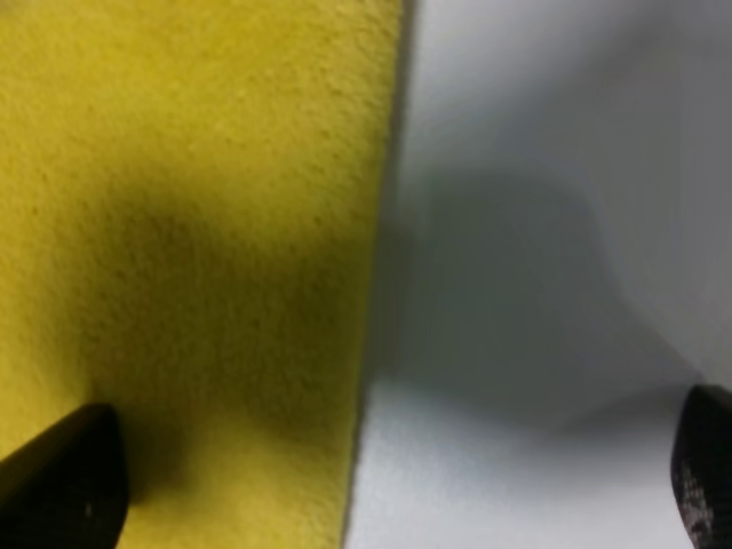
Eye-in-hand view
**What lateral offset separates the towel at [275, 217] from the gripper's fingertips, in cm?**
left 1.9 cm

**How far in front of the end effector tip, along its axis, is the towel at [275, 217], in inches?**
around 0.3 in

